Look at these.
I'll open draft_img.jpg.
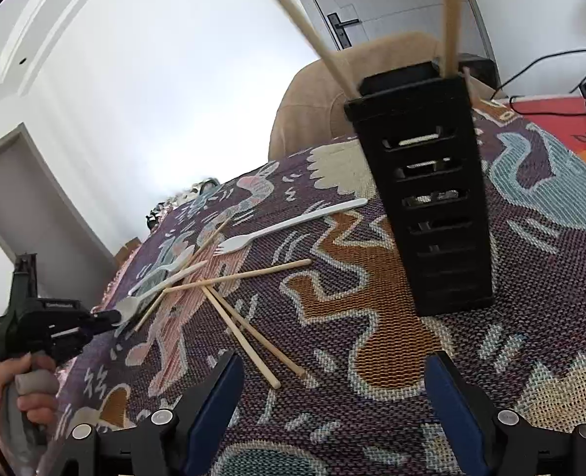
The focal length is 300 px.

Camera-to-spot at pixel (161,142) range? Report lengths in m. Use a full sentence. Seen from the camera, the spot at pixel (161,142) lies at a depth of 1.959 metres.
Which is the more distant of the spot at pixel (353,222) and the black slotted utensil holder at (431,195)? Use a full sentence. Out of the spot at pixel (353,222) and the black slotted utensil holder at (431,195), the one further from the camera is the spot at pixel (353,222).
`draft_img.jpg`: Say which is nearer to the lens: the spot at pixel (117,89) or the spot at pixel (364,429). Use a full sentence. Between the spot at pixel (117,89) and the spot at pixel (364,429), the one that comes first in depth is the spot at pixel (364,429).
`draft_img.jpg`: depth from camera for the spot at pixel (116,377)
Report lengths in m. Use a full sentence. The distance from the camera to the spot at pixel (116,377) is 0.261 metres.
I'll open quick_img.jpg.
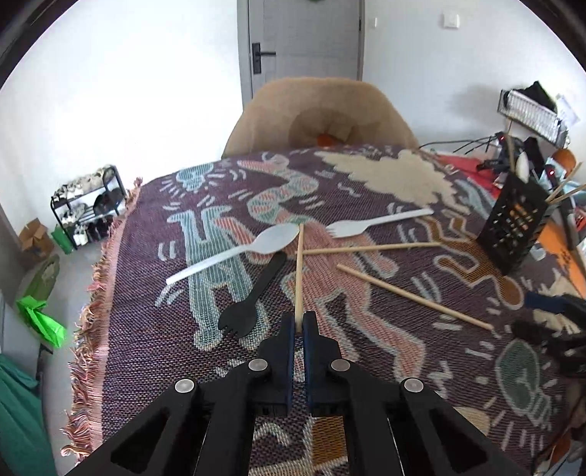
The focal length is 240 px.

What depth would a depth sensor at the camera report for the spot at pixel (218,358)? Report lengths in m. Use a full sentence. The spot at pixel (218,358) has a depth from the camera of 0.168 metres.
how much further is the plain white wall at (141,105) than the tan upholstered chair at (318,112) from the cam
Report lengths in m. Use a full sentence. Subtracting the depth of the tan upholstered chair at (318,112) from that of the plain white wall at (141,105) gives 0.532 metres.
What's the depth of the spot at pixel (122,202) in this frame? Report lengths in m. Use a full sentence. The range from the camera to the spot at pixel (122,202) is 1.453 metres.
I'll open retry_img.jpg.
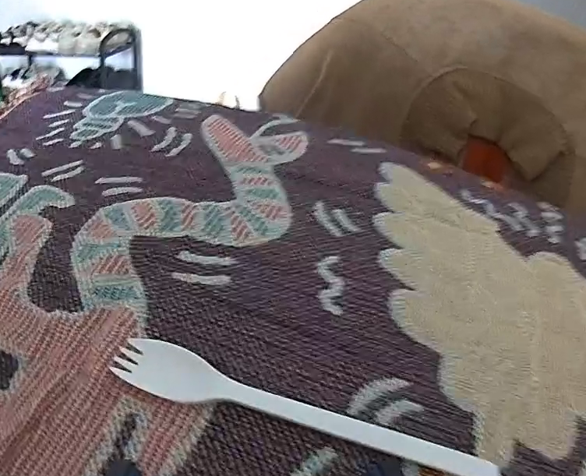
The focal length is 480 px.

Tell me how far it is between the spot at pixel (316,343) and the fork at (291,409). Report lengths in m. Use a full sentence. The estimated distance from the fork at (291,409) to the spot at pixel (316,343) is 0.045 metres.
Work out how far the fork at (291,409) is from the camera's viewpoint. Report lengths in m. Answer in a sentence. The camera's distance to the fork at (291,409) comes out to 0.194 metres.
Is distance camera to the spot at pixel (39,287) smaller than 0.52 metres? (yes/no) Yes.
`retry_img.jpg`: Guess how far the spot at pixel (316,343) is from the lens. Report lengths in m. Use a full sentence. The spot at pixel (316,343) lies at roughly 0.232 metres from the camera.
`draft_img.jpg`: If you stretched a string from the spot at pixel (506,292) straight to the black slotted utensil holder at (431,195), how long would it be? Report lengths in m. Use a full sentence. Going straight from the spot at pixel (506,292) to the black slotted utensil holder at (431,195) covers 0.079 metres.
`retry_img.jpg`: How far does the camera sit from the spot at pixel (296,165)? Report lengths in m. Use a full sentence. Seen from the camera, the spot at pixel (296,165) lies at a depth of 0.369 metres.
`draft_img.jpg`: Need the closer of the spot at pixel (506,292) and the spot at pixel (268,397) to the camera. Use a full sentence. Between the spot at pixel (506,292) and the spot at pixel (268,397), the one that comes first in depth is the spot at pixel (506,292).
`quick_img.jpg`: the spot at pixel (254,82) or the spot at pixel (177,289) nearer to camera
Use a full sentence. Of the spot at pixel (254,82) and the spot at pixel (177,289), the lower depth value goes to the spot at pixel (177,289).
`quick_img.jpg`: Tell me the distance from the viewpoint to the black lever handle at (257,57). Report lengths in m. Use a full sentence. The range from the camera to the black lever handle at (257,57) is 1.208 metres.
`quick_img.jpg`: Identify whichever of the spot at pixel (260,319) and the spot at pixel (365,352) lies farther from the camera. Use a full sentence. Of the spot at pixel (260,319) and the spot at pixel (365,352), the more distant from the viewpoint is the spot at pixel (260,319).
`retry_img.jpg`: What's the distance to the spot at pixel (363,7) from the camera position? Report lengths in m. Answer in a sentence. The camera's distance to the spot at pixel (363,7) comes out to 0.563 metres.
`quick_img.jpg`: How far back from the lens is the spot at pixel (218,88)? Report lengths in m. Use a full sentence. The z-distance from the camera to the spot at pixel (218,88) is 1.290 metres.
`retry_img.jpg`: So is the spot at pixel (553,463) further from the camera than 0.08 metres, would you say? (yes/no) Yes.
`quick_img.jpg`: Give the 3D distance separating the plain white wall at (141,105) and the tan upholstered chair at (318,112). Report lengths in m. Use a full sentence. The Euclidean distance from the plain white wall at (141,105) to the tan upholstered chair at (318,112) measures 1.328 metres.
